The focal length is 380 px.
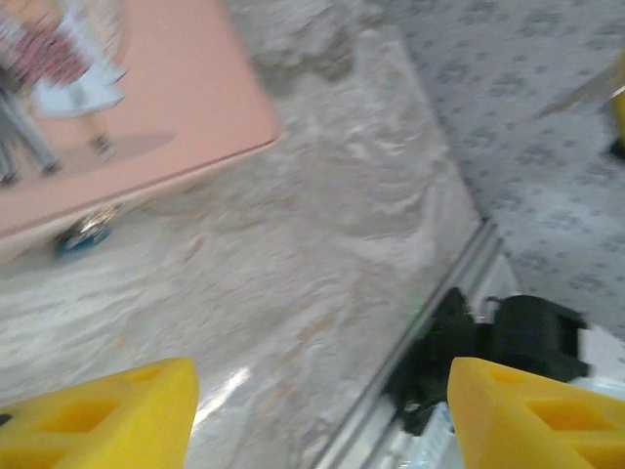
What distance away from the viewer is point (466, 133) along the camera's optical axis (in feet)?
2.07

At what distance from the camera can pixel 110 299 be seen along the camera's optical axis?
23.5 centimetres

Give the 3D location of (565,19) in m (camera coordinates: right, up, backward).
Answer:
(0.337, 0.283, -0.499)

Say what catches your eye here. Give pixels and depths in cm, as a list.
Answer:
- padlock (86,231): 17.6 cm

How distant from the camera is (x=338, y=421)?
0.33m

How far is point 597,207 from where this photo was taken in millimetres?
563

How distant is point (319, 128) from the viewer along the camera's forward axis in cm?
40.3

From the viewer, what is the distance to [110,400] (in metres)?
0.07

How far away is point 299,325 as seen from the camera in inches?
12.91

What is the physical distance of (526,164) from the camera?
0.60 metres

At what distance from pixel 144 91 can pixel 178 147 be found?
3.1cm

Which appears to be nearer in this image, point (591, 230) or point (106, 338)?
point (106, 338)

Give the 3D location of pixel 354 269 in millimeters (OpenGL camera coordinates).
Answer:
(45, -35, -391)

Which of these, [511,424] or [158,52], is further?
[158,52]

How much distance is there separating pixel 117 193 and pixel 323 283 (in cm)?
22.3

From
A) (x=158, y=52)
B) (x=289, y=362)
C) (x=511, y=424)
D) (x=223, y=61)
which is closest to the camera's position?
(x=511, y=424)

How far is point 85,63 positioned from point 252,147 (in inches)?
3.58

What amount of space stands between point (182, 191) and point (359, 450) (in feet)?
0.90
